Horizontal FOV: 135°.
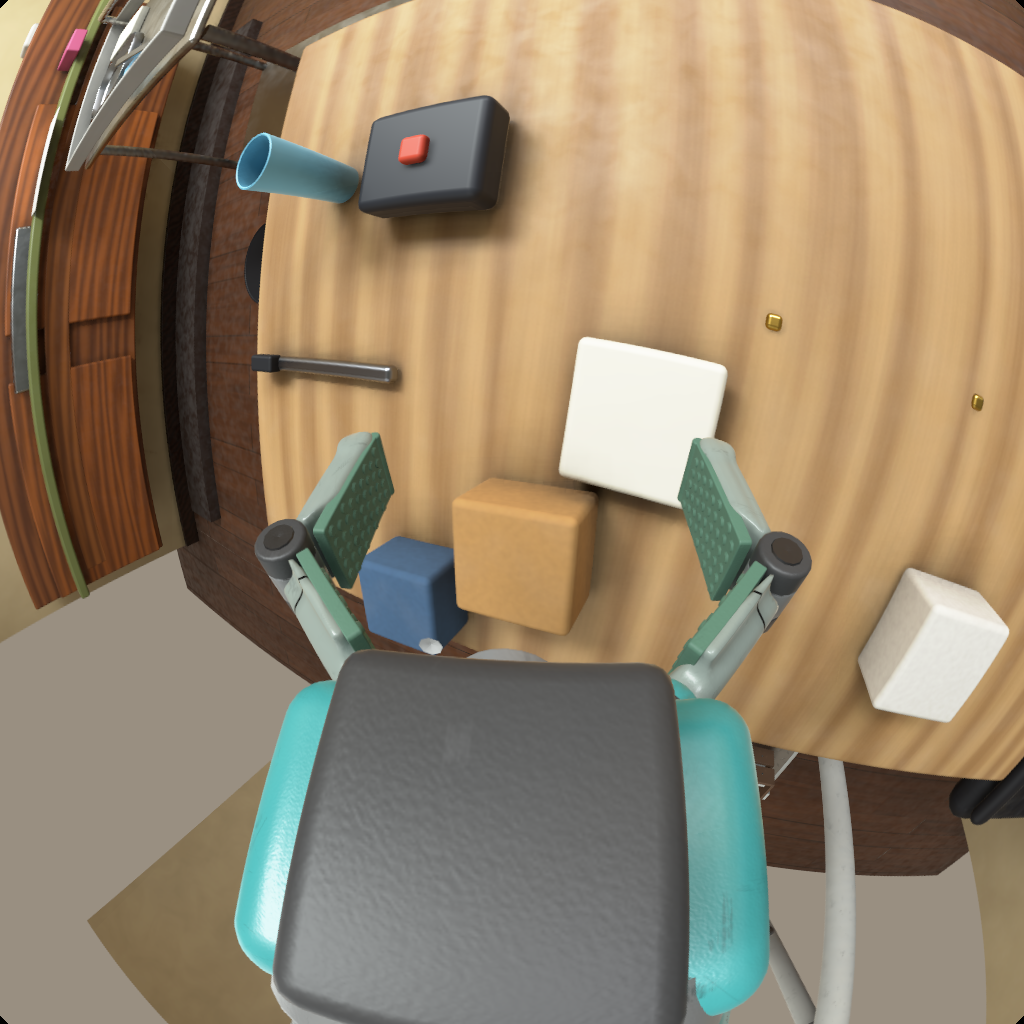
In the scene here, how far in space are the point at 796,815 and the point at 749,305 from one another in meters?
1.93

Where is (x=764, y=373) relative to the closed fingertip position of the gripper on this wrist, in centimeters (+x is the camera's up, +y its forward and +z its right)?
(6.3, 7.3, 13.6)

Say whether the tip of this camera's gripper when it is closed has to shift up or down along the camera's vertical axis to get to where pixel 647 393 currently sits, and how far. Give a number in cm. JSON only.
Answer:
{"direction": "up", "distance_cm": 4.8}

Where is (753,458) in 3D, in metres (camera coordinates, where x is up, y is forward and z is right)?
(0.032, 0.227, 0.143)

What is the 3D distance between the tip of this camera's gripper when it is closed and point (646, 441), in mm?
118

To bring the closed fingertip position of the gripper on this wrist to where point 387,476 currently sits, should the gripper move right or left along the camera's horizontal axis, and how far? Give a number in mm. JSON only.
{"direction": "left", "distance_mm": 48}

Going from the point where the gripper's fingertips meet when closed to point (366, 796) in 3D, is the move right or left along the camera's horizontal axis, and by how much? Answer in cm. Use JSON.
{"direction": "left", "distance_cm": 1.9}

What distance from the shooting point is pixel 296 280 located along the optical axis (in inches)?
12.56

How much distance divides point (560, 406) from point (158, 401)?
2561mm

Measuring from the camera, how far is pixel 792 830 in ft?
3.93

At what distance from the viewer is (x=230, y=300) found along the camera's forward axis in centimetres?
147.0

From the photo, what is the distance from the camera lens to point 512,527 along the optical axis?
0.25 meters

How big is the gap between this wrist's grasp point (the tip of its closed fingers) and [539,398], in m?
0.15

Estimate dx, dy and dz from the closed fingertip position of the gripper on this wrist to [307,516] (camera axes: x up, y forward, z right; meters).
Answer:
(-0.017, -0.033, -0.060)

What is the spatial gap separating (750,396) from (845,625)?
0.17m

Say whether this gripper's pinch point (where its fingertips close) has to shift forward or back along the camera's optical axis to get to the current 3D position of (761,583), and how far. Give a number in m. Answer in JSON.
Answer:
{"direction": "back", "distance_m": 0.052}

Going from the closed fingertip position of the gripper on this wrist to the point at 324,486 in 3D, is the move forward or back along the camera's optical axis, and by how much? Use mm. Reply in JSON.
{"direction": "back", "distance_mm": 25}

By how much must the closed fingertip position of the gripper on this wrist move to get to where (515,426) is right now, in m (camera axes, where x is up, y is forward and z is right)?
(0.041, 0.149, -0.005)

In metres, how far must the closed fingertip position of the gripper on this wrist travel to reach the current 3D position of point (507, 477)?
0.17

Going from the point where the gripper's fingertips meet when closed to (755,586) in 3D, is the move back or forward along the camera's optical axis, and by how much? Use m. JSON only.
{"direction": "back", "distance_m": 0.051}
